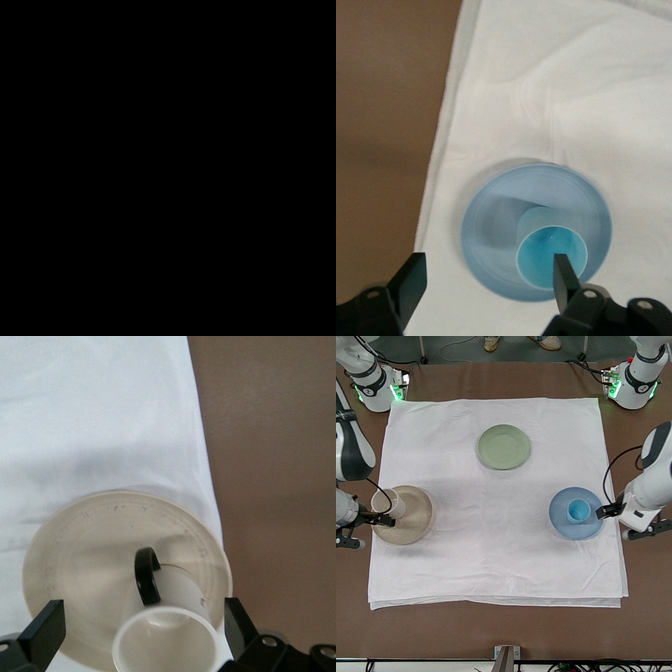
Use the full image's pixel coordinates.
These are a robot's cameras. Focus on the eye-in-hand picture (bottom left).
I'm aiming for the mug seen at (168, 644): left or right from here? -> Right.
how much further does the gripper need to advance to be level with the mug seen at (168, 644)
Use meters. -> 0.132 m.
